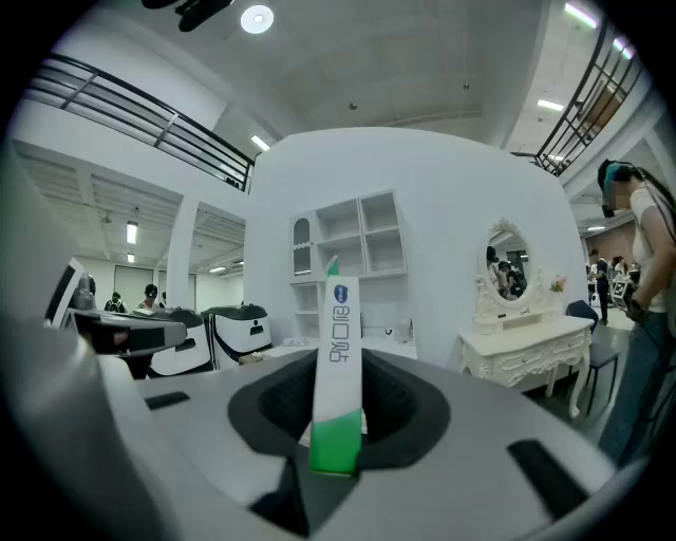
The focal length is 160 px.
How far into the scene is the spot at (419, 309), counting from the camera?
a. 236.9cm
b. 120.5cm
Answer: b
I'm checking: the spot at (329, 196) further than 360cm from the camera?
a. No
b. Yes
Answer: a
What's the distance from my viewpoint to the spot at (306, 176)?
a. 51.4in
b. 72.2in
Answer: b
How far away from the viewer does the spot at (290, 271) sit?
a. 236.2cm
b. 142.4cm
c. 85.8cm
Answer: b
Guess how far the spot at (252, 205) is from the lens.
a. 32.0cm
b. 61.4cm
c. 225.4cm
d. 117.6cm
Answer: c
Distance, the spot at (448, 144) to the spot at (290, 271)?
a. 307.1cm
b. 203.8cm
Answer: b
